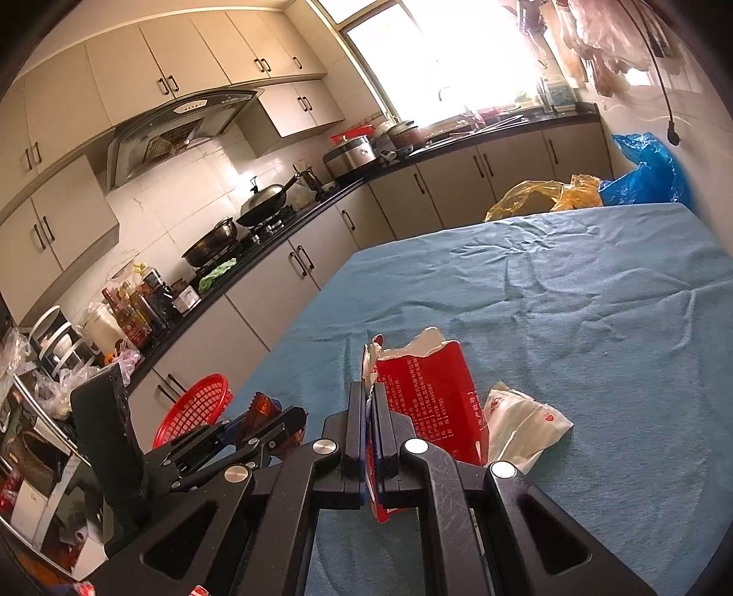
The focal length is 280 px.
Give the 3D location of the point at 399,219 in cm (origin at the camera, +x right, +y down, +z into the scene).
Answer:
(24.4, -61.5, 169.3)

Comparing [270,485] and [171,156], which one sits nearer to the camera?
[270,485]

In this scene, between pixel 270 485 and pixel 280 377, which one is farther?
pixel 280 377

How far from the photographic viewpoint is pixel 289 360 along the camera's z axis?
1.274ft

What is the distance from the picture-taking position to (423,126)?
1656 mm

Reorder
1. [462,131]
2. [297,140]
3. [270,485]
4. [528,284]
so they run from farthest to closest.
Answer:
[297,140]
[462,131]
[528,284]
[270,485]

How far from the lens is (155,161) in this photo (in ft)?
3.46

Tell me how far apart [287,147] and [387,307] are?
198.8 centimetres

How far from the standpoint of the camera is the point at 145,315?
792 mm

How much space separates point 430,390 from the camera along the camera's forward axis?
4.75 inches

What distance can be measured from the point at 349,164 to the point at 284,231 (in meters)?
0.75

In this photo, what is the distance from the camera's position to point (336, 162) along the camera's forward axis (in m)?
1.59

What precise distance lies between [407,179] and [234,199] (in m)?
1.05

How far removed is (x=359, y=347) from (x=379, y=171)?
153.6 centimetres

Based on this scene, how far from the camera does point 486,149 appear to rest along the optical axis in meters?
1.13

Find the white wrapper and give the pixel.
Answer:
(522,422)

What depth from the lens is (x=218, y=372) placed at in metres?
0.93

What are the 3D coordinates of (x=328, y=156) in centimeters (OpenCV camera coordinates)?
(-21.2, -103.6, 159.1)
